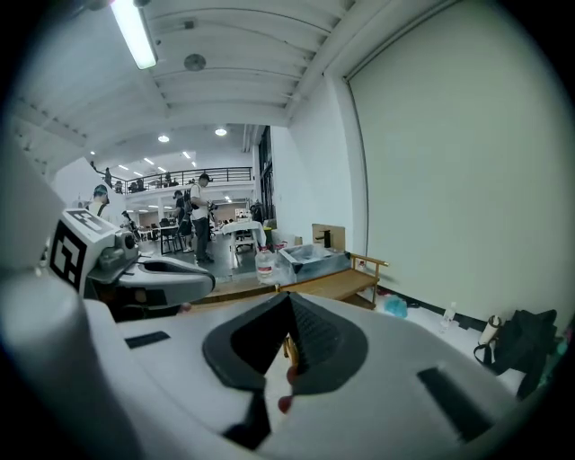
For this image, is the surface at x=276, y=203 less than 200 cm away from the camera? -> No.
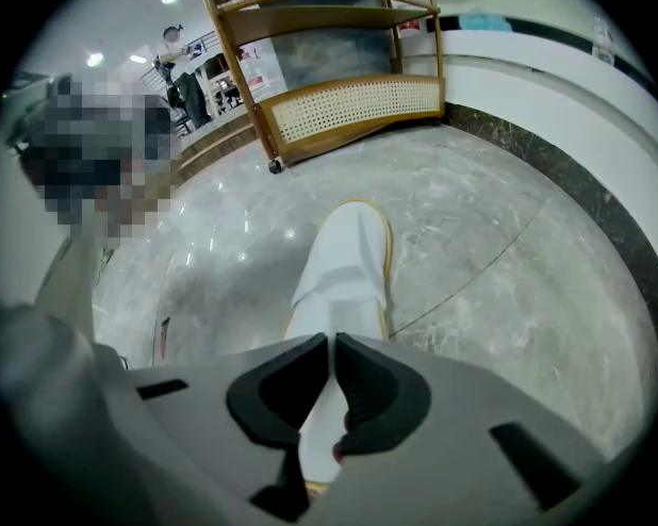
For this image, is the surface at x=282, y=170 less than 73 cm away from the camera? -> Yes.
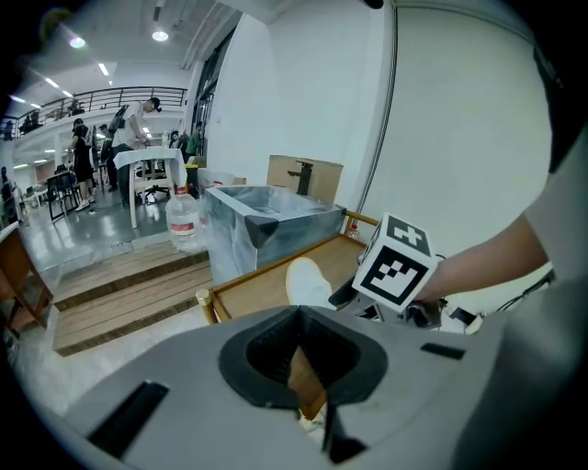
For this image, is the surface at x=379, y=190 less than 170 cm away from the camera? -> Yes.
